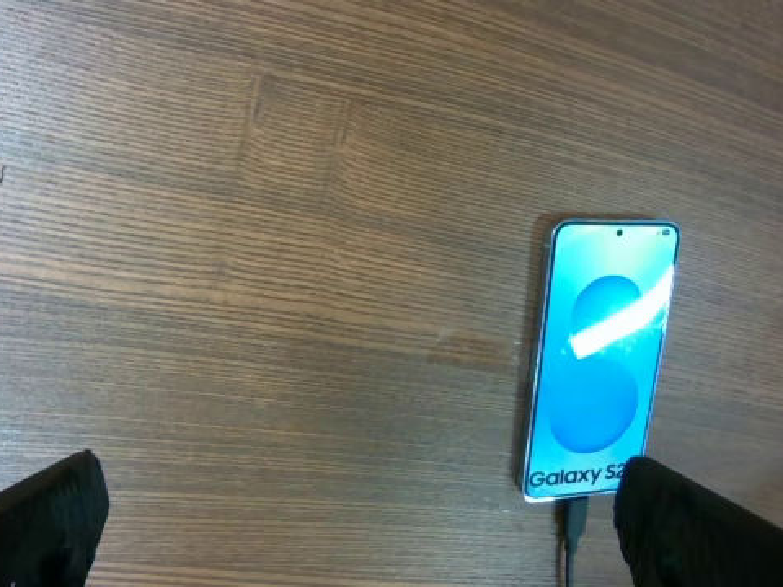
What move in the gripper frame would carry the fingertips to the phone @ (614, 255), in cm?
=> Right 11.7 cm; down 2.1 cm; forward 16.3 cm
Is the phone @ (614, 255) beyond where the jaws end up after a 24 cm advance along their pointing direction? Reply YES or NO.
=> NO
